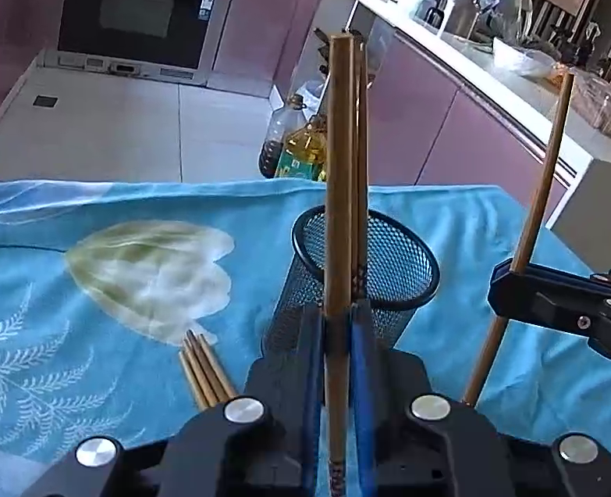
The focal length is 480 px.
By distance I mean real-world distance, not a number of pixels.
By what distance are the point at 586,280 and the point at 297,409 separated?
0.15 meters

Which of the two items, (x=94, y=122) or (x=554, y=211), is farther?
(x=94, y=122)

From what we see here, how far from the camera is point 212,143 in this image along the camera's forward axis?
202.7 cm

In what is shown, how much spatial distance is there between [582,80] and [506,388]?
2.961 ft

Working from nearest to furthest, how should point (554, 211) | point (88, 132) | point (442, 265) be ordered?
1. point (442, 265)
2. point (554, 211)
3. point (88, 132)

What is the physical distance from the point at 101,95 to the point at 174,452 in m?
2.32

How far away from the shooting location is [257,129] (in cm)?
225.3

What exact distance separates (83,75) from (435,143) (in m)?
1.88

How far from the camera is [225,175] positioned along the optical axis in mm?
1865

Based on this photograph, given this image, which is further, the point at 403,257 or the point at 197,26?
the point at 197,26

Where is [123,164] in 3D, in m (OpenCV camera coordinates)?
(-0.692, -0.303, 1.710)

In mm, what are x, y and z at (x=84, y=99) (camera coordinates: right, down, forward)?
(-1039, -662, 1991)

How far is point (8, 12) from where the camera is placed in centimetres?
140.2

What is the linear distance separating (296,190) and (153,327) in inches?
8.65

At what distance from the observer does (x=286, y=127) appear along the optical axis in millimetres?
1816

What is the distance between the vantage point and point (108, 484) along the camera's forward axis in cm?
6.6

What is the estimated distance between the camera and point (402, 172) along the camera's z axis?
129.3 cm

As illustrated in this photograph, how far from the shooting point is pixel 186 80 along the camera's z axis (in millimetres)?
2383

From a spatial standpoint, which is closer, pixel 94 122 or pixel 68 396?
pixel 68 396

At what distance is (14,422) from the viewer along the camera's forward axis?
0.22m

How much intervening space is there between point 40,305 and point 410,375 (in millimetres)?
273

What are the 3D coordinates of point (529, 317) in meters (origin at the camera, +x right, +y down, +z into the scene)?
(0.089, 0.029, 0.177)

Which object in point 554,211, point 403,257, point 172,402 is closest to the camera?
point 172,402
